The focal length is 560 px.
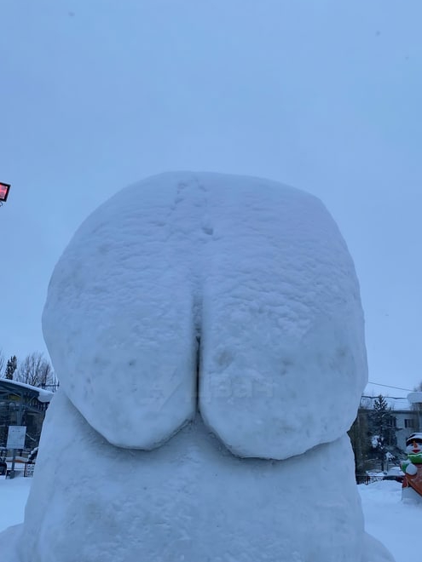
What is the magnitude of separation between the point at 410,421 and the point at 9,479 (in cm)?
3569

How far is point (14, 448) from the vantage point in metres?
14.1

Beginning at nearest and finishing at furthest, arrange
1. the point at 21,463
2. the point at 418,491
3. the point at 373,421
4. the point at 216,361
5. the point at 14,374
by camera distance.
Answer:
the point at 216,361 → the point at 418,491 → the point at 21,463 → the point at 373,421 → the point at 14,374

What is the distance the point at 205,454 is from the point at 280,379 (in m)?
0.26

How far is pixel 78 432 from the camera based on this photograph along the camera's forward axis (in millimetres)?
1462

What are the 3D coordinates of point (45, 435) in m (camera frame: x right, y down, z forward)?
(-0.47, 0.43, 1.59)

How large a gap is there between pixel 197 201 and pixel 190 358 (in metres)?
0.49

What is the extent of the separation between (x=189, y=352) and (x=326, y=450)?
0.47 metres

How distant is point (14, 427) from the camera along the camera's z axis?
1470 cm

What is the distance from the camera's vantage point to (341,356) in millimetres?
1415

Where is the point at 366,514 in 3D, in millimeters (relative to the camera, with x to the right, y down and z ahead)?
(2694, 4057, 9836)

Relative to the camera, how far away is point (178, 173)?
172 cm

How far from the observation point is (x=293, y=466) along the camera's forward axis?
139cm

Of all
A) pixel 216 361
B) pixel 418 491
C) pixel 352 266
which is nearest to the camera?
pixel 216 361

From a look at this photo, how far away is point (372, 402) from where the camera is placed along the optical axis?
40.1 m

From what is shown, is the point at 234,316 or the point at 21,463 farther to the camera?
the point at 21,463

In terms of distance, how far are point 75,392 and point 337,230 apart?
0.87 meters

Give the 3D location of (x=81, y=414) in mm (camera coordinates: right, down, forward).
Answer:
(-344, 353, 1493)

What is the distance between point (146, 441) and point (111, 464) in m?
0.12

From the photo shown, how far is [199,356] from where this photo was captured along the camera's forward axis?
4.45 ft

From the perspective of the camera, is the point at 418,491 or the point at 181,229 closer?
the point at 181,229

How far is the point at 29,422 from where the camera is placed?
32.5 metres

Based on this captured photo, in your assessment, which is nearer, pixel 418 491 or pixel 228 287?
pixel 228 287
